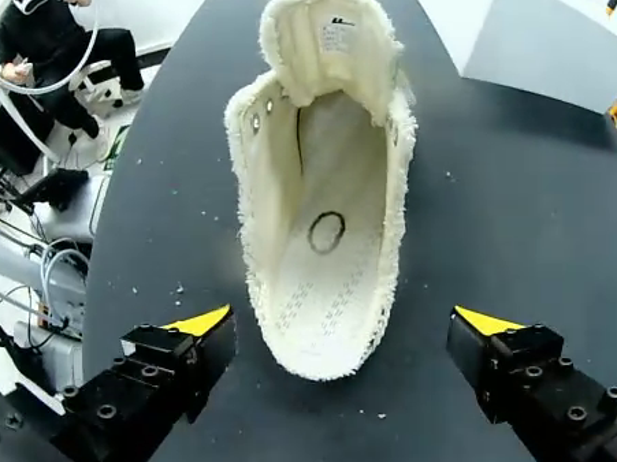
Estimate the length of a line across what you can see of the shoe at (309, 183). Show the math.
Real size: about 8.1 cm
Endpoints: (238, 193), (409, 170)
Size in the image = sqrt((409 - 238)^2 + (193 - 170)^2) = 173 px
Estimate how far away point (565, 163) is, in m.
0.25
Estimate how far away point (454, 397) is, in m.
0.16
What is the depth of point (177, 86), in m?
0.27
